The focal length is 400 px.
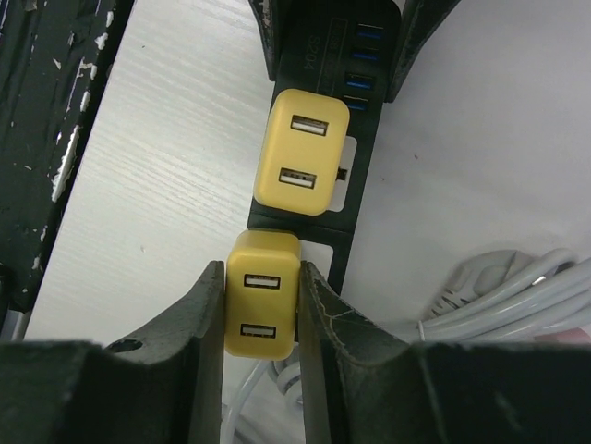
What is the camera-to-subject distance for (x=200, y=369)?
0.073 meters

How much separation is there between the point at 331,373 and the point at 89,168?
21.2 cm

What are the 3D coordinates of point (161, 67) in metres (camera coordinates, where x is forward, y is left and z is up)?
(0.214, 0.074, 0.085)

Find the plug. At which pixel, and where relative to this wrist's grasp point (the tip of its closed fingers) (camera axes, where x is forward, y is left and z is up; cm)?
(262, 310), offset (-1.5, -0.1, -1.2)

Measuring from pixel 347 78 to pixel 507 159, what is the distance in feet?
0.331

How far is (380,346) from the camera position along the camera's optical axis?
0.241 feet

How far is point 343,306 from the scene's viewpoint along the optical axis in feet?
0.327

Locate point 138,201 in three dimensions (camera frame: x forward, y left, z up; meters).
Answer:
(0.226, 0.092, 0.012)

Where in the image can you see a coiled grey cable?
(515, 288)

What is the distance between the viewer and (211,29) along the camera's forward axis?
0.689ft

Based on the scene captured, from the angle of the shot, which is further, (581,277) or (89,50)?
(89,50)

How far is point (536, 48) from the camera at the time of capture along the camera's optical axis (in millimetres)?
208

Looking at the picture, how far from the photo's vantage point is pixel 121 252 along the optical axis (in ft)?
0.756

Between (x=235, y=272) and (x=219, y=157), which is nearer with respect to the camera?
(x=235, y=272)

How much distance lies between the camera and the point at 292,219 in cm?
17.2

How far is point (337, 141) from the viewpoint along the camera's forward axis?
0.138m

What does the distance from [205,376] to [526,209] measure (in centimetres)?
20.3

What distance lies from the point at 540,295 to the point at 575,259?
0.027 metres
